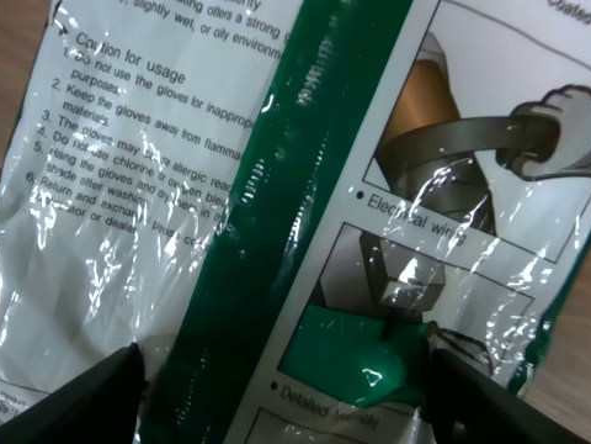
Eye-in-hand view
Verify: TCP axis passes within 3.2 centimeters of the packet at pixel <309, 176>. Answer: no
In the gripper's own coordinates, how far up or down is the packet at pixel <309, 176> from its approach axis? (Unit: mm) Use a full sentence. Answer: The up/down move of the end effector in its own frame that lines it up with the packet at pixel <309, 176> is 45 millimeters up.
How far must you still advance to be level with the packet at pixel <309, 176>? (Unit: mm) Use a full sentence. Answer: The approach depth from the fingertips to the packet at pixel <309, 176> is about 8 millimeters.
